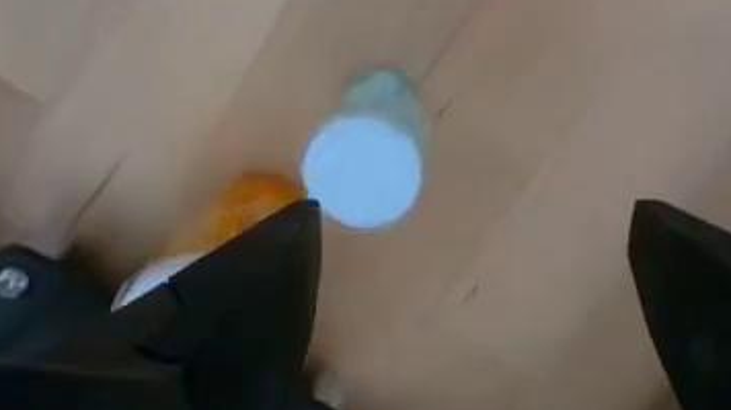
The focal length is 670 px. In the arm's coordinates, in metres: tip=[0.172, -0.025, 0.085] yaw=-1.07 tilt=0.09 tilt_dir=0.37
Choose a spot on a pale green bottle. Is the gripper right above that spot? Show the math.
Pale green bottle: pixel (364, 158)
Going straight down, the gripper lands at: (442, 101)
Gap right in the picture ≈ -0.021 m
Gap up in the picture ≈ 0.001 m
Picture right, in the arm's axes = (cos(yaw), sin(yaw)) = (cos(-1.07), sin(-1.07)) = (0.480, -0.877)
Picture up, in the arm's axes = (-sin(yaw), cos(yaw)) = (0.877, 0.480)
Move = gap right × picture right + gap up × picture up = -0.021 × (0.480, -0.877) + 0.001 × (0.877, 0.480) = (-0.009, 0.019) m
Goal = tip + move = (0.172, -0.025) + (-0.009, 0.019) = (0.163, -0.006) m
Distance to move = √((-0.009)² + 0.019²) = 0.021 m
Lined up (within 0.02 m)? 0.021 ≥ 0.02, so no
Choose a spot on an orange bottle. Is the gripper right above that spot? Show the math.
Orange bottle: pixel (243, 203)
Going straight down, the gripper lands at: (442, 101)
Gap right in the picture ≈ -0.061 m
Gap up in the picture ≈ -0.028 m
Picture right, in the arm's axes = (cos(yaw), sin(yaw)) = (cos(-1.07), sin(-1.07)) = (0.480, -0.877)
Picture up, in the arm's axes = (-sin(yaw), cos(yaw)) = (0.877, 0.480)
Move = gap right × picture right + gap up × picture up = -0.061 × (0.480, -0.877) + (-0.028) × (0.877, 0.480) = (-0.054, 0.040) m
Goal = tip + move = (0.172, -0.025) + (-0.054, 0.040) = (0.118, 0.015) m
Distance to move = √((-0.054)² + 0.040²) = 0.067 m
Lined up (within 0.02 m)? 0.067 ≥ 0.02, so no
